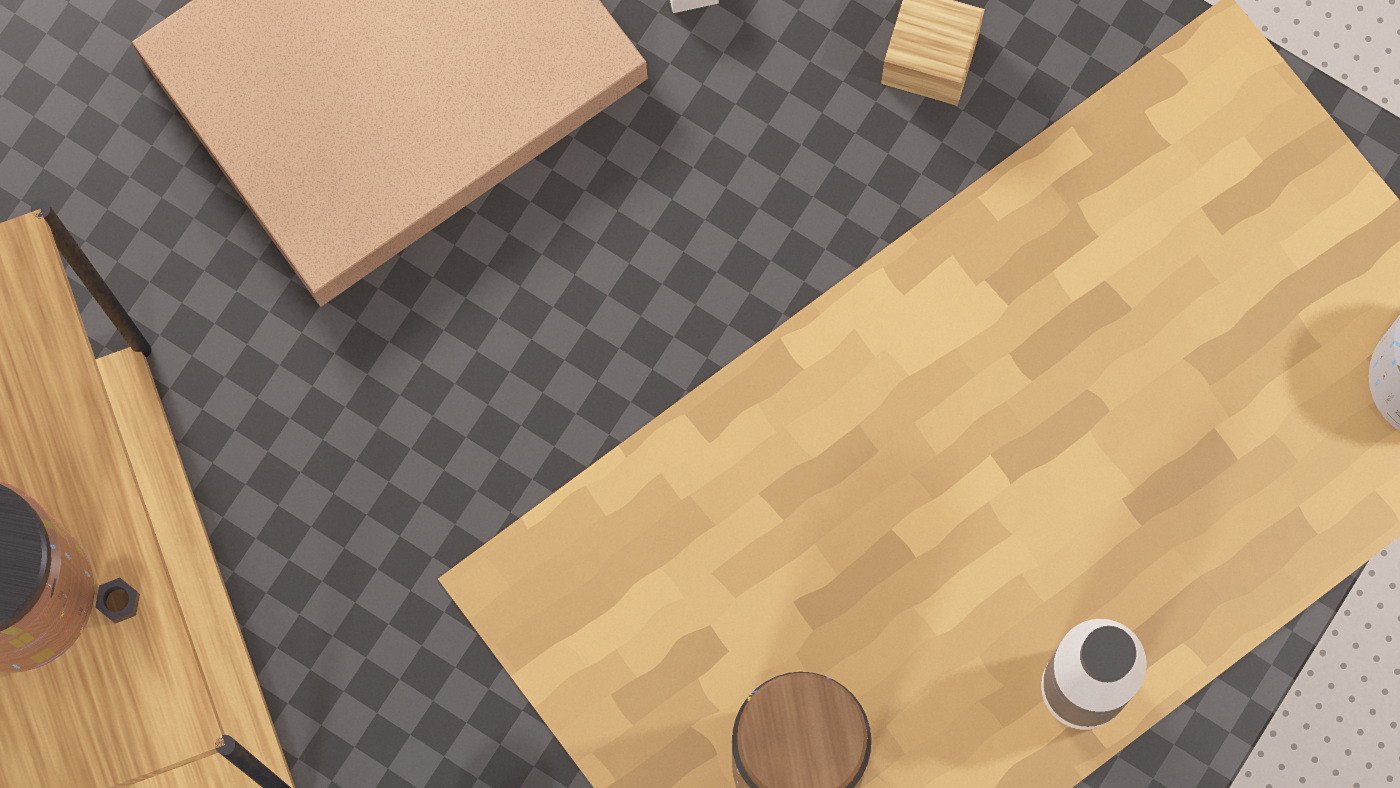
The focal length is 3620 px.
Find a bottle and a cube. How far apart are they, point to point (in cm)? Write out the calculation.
Bottle: pixel (1093, 674), depth ≈ 199.1 cm
Cube: pixel (932, 48), depth ≈ 216.8 cm
Gap across the image ≈ 36.9 cm
Depth gap = 216.8 − 199.1 = 17.7 cm
Total distance = √(gap across the image² + depth gap²) = √(36.9² + 17.7²) = 40.9 cm
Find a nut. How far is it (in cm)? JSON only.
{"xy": [109, 589], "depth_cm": 181.2}
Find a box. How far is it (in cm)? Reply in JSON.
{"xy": [380, 109], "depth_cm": 217.6}
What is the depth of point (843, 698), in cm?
198.9
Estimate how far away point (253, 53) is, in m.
2.185
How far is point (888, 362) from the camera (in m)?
2.177
